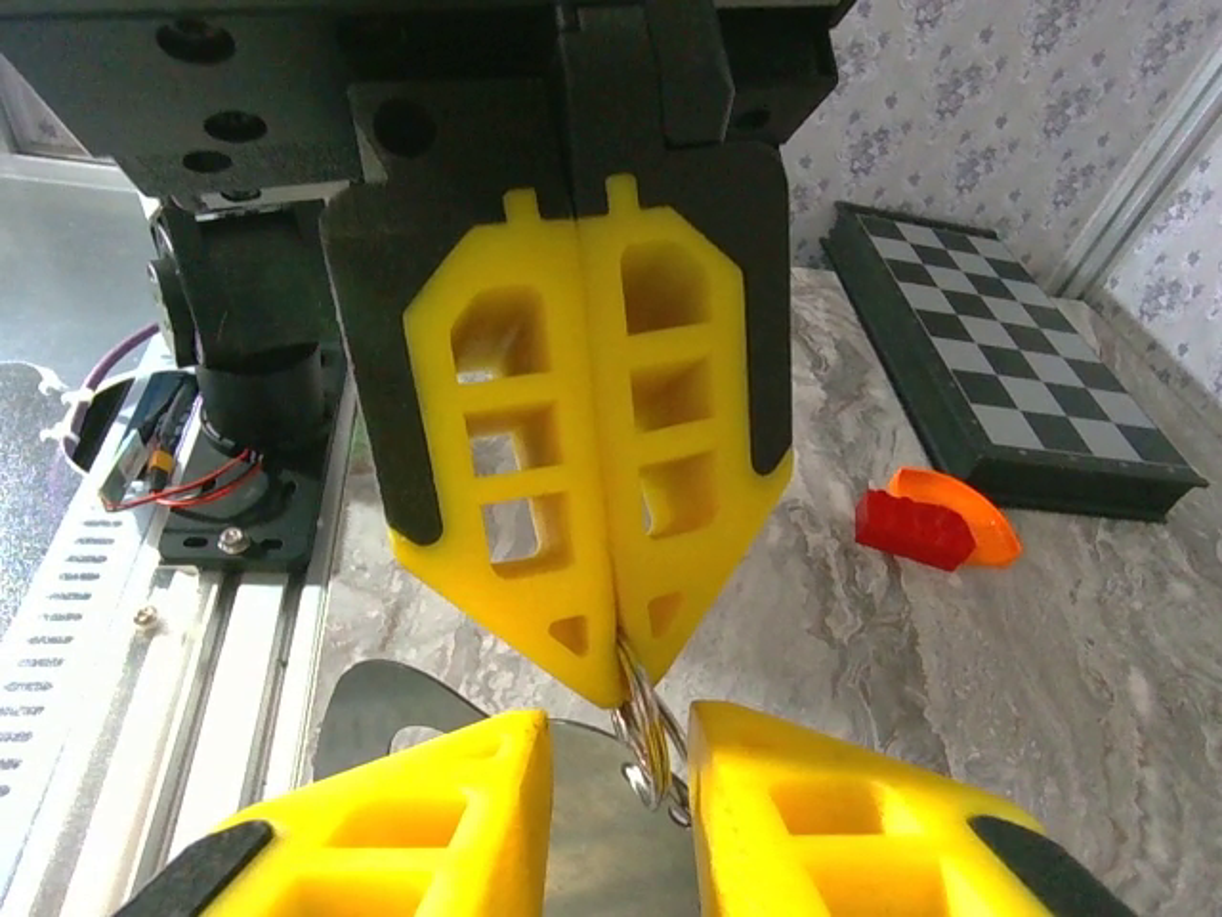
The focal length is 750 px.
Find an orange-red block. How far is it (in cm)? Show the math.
Location: (934, 526)
Edge pixels: (863, 497), (1020, 546)
Span in the image = √((1020 − 863)² + (546 − 497)²) = 164 px
Physical span ≈ 10.5 cm
Depth = focal length × physical span / span in the image = 750 × 10.5 / 164 = 48.0 cm
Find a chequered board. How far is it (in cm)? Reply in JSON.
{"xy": [993, 344], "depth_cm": 59.1}
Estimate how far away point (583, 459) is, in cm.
8.8
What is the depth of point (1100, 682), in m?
0.422
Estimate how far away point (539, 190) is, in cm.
8.2
